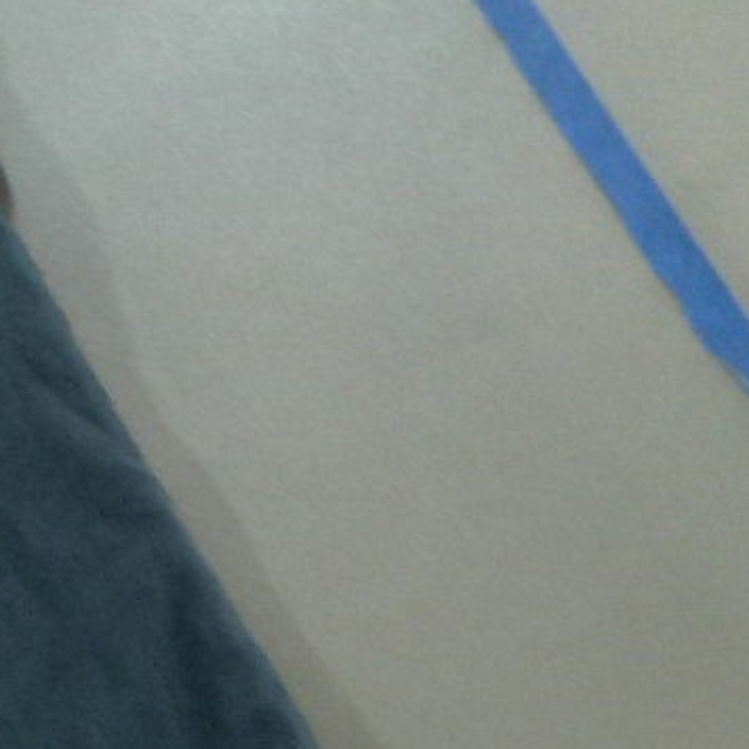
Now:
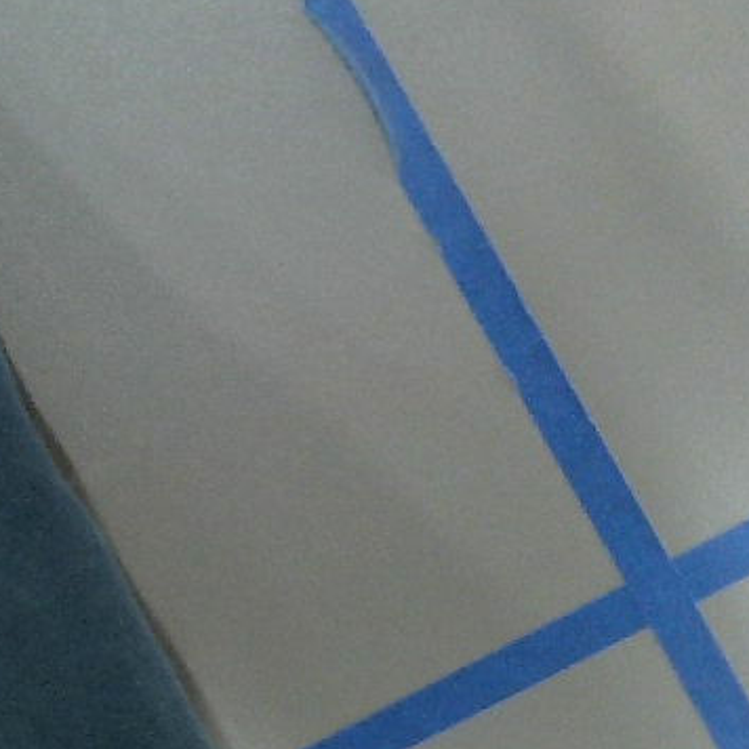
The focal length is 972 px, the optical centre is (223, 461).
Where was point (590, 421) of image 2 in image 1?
out of view
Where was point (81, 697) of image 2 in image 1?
out of view
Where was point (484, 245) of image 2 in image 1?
out of view
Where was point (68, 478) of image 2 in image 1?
out of view
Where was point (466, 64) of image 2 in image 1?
out of view
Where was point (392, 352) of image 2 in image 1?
out of view
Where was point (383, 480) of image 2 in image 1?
out of view
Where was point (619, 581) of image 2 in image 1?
out of view
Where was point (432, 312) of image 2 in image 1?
out of view
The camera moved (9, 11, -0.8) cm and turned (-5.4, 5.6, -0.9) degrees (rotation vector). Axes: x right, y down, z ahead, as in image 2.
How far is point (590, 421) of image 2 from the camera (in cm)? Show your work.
Same point in image 1: out of view, so can't triangulate
Depth by eye ~ 20.1 cm
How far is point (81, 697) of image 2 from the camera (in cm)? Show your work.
Same point in image 1: out of view, so can't triangulate
Depth by eye ~ 19.6 cm
